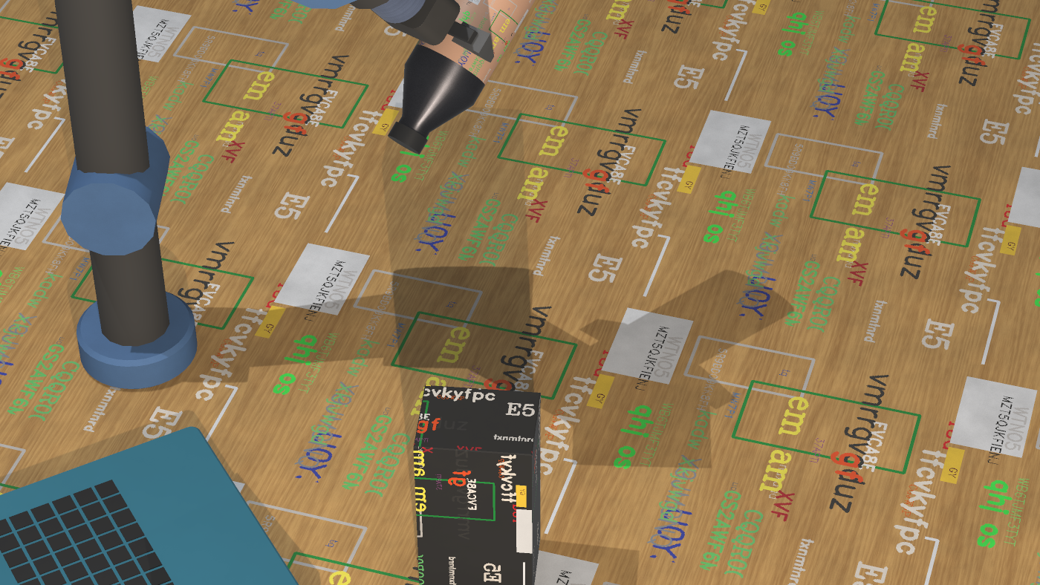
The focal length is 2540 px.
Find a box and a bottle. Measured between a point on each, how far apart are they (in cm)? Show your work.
Box: pixel (478, 486), depth ≈ 198.2 cm
Bottle: pixel (453, 70), depth ≈ 202.5 cm
Gap across the image ≈ 32.9 cm
Depth gap = 202.5 − 198.2 = 4.3 cm
Total distance = √(gap across the image² + depth gap²) = √(32.9² + 4.3²) = 33.2 cm
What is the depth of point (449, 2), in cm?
198.0
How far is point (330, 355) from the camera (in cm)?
228.9
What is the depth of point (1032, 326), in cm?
231.5
